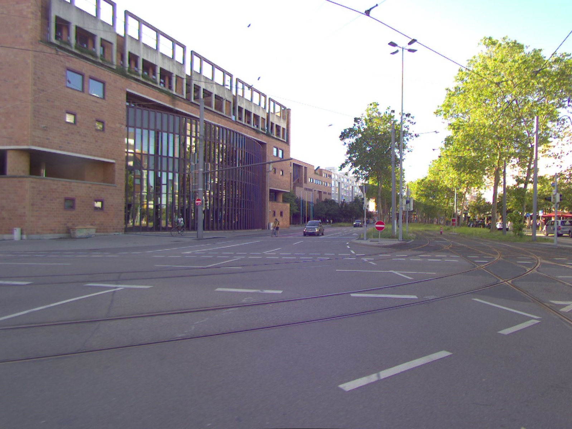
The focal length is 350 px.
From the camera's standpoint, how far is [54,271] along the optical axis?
28.4ft

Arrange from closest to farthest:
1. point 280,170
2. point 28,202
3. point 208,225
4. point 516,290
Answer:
1. point 516,290
2. point 28,202
3. point 208,225
4. point 280,170

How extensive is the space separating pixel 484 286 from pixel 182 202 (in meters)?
33.5

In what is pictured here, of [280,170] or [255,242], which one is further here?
[280,170]

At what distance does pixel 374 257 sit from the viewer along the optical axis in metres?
12.2

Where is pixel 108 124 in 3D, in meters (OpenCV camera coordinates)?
(-15.64, -7.60, 32.10)

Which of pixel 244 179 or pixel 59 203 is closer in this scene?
pixel 59 203

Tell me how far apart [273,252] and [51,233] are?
2148cm

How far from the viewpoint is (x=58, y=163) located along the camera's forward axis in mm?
34537

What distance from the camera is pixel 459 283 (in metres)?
7.54

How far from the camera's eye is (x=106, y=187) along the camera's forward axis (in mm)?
31940

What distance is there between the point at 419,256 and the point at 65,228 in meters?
27.6

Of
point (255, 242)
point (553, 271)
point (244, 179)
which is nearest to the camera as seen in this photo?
point (553, 271)

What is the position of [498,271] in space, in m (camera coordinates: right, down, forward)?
(5.94, 1.52, 9.49)

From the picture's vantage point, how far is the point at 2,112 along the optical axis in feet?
89.0

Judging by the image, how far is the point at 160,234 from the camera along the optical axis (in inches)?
1141

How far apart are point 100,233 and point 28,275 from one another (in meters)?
21.7

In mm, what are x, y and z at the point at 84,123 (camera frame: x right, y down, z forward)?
(-16638, -7210, 30260)

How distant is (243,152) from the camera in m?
44.7

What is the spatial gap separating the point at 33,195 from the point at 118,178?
23.2 ft

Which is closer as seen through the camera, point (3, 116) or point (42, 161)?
point (3, 116)

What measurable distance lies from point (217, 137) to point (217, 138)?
18.3 inches

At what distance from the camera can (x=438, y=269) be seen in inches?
375
